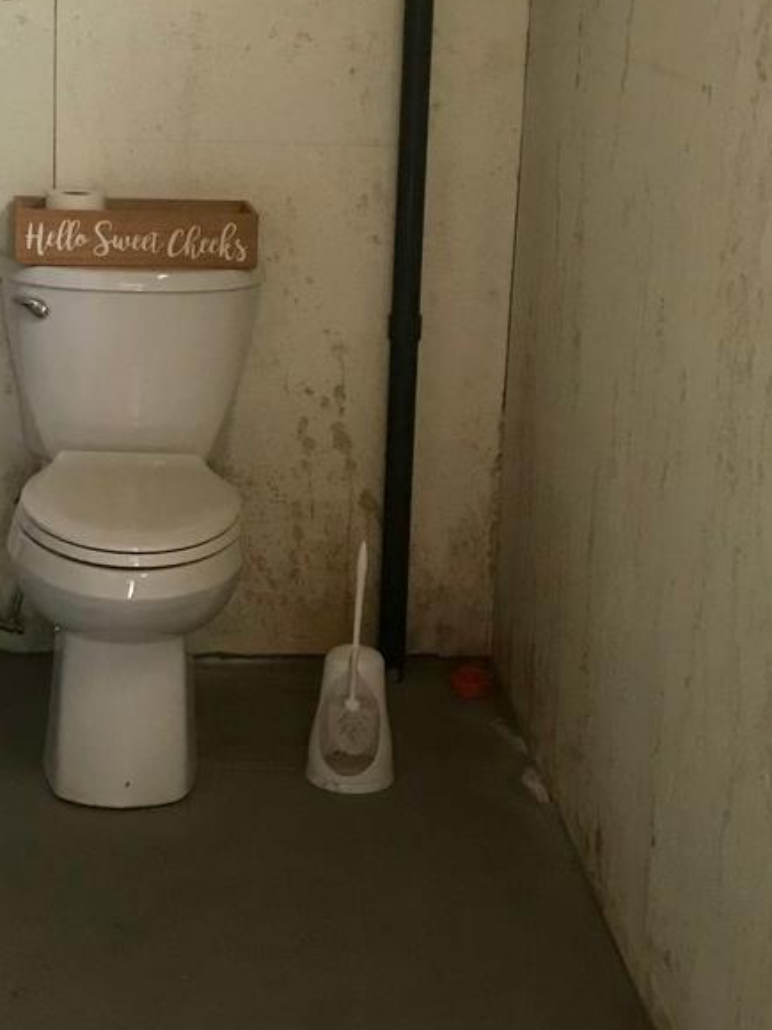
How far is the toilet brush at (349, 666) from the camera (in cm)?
351.2
